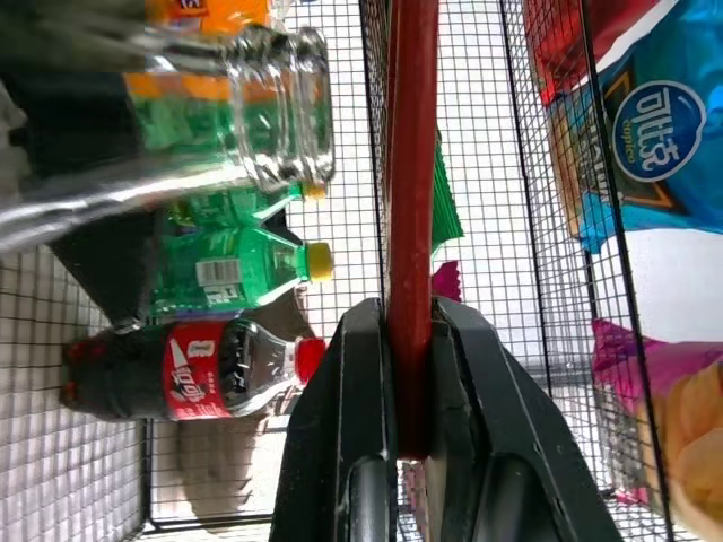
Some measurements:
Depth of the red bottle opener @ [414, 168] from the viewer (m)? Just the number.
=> 0.074
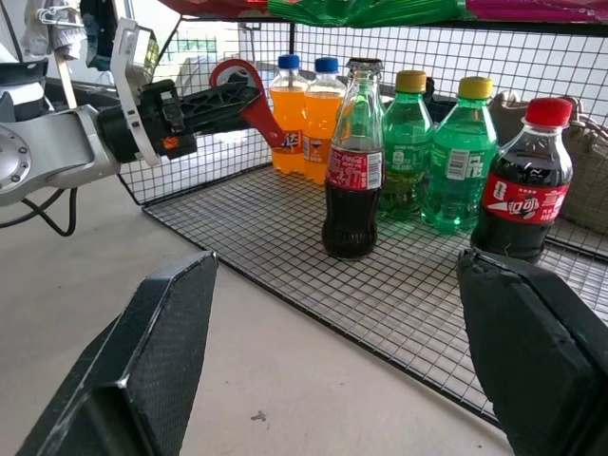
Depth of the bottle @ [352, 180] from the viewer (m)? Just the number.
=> 0.330
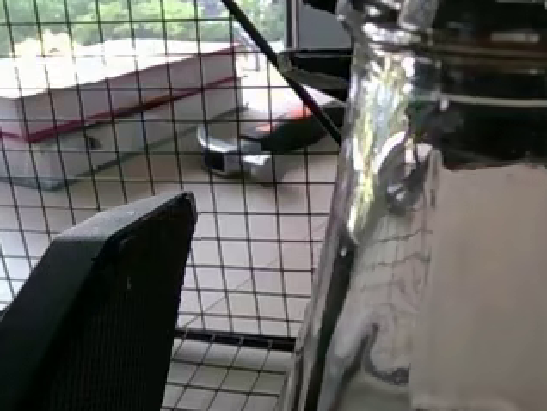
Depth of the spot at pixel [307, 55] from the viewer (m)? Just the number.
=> 0.141
